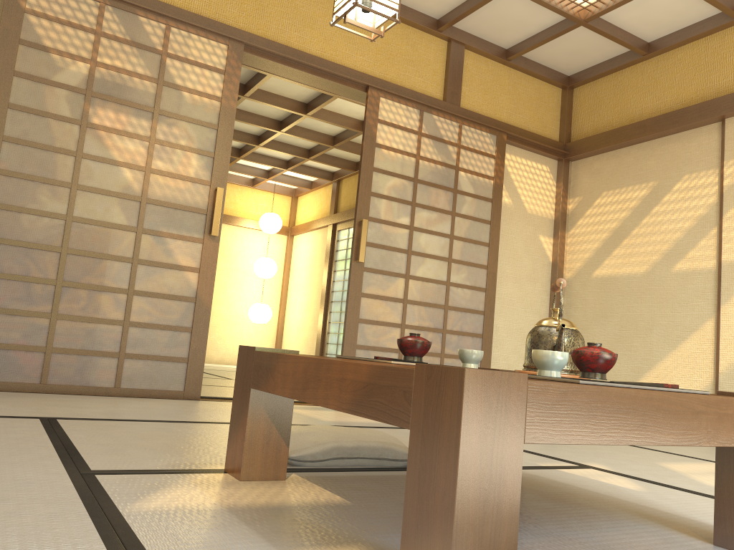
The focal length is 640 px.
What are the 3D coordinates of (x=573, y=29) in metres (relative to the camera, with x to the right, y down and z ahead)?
(1.54, -1.83, 4.74)

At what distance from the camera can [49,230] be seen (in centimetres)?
343

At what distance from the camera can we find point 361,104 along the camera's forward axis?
652cm

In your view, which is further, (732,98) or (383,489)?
(732,98)

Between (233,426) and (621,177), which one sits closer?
(233,426)

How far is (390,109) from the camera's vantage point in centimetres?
463

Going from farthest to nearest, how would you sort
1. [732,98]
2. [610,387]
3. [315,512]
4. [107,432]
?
[732,98] → [107,432] → [315,512] → [610,387]

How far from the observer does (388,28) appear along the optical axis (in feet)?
9.31

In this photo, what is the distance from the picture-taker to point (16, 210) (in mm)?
3359

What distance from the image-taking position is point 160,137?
148 inches

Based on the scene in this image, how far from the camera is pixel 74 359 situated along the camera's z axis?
346 centimetres

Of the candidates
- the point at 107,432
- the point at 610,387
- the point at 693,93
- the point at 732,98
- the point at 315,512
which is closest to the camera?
the point at 610,387

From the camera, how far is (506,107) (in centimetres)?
536

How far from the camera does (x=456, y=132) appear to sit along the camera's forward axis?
4.94 m

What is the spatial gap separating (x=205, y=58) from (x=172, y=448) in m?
2.71

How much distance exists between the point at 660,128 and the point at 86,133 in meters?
3.99

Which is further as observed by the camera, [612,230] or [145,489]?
[612,230]

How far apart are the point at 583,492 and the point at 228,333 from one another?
8618mm

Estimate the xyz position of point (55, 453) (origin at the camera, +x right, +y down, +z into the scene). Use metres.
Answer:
(-0.88, 0.50, 1.79)

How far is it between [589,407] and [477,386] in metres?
0.25

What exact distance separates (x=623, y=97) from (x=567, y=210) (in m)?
1.02

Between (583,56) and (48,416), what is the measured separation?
4.79 meters

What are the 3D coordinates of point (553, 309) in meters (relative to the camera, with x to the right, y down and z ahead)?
(0.56, 0.10, 1.92)
